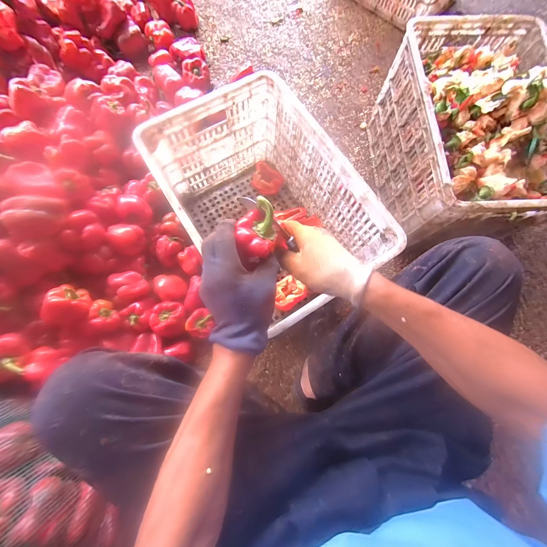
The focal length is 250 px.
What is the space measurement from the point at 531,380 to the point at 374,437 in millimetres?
198

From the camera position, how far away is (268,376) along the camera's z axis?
69.4 centimetres

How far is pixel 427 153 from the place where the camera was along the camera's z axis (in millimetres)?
560

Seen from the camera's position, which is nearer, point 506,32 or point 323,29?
point 506,32

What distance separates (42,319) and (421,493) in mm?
755

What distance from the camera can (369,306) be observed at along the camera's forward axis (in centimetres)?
29.7

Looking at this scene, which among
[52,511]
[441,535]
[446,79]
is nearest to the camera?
[441,535]

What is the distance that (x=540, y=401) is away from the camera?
0.248 metres

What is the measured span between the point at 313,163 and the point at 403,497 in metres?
0.626

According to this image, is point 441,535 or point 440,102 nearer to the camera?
point 441,535

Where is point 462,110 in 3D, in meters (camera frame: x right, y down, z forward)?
(0.414, -0.358, 0.546)

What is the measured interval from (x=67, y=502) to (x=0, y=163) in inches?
30.64

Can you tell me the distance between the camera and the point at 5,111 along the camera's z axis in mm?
699

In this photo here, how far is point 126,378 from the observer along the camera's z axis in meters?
0.309

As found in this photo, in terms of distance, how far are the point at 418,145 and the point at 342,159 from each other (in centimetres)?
22.2

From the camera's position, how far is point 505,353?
0.866 feet

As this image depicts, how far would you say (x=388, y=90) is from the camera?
70.3 centimetres

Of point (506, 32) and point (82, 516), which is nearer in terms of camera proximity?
point (82, 516)

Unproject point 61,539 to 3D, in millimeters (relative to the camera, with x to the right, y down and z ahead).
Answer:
(-403, 506, 474)

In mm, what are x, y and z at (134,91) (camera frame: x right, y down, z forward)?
(-420, -550, 752)

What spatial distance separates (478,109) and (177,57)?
0.920 meters

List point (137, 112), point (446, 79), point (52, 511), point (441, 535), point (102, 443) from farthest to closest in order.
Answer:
point (137, 112) > point (446, 79) > point (52, 511) > point (102, 443) > point (441, 535)

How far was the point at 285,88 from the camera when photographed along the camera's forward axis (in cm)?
54.9
